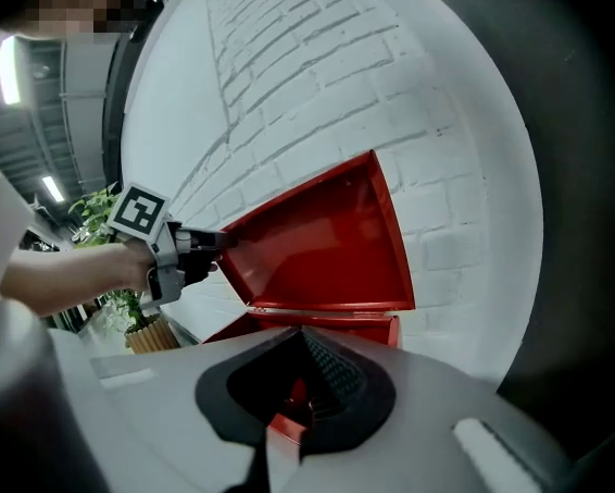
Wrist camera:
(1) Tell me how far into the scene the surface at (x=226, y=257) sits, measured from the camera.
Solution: About 29.7 cm.
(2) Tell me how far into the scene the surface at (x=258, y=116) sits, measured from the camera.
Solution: About 26.2 cm.
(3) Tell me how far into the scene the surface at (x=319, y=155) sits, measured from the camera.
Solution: About 23.3 cm.
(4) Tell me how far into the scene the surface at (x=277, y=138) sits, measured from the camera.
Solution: About 25.8 cm.
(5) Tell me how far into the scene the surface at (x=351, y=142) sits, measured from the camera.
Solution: About 20.5 cm.
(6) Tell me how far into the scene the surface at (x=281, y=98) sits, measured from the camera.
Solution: About 22.8 cm.
